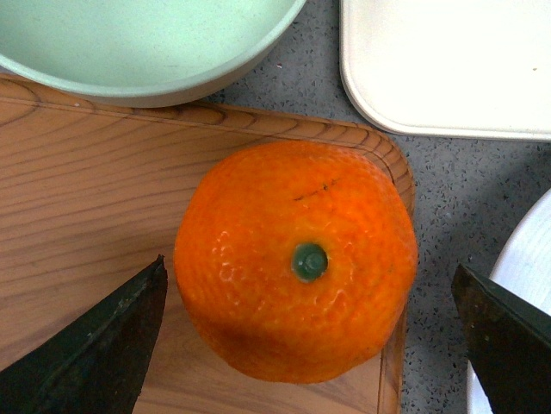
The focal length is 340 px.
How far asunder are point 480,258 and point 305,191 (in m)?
0.138

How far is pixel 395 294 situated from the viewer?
85 mm

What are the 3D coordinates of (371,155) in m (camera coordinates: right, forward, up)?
(0.045, 0.160, 0.026)

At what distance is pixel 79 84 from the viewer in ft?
0.334

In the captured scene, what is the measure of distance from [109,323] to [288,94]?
13.3cm

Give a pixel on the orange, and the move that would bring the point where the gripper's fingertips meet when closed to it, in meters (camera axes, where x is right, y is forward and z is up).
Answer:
(293, 260), offset (-0.006, -0.023, 0.008)

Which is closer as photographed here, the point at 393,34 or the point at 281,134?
the point at 281,134

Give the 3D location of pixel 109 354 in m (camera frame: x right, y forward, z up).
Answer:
(-0.035, 0.072, -0.030)

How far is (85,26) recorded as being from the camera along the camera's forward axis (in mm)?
153

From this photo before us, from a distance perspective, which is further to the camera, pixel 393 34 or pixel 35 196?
pixel 393 34

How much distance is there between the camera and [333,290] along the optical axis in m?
0.079

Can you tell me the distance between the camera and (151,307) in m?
0.088

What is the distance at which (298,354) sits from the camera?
0.265 ft

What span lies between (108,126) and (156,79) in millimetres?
31

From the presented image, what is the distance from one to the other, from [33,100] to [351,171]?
0.139 m

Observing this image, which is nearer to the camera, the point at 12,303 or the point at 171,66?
the point at 12,303

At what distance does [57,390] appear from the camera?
2.29 inches

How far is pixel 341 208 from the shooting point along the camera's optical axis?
0.083 metres
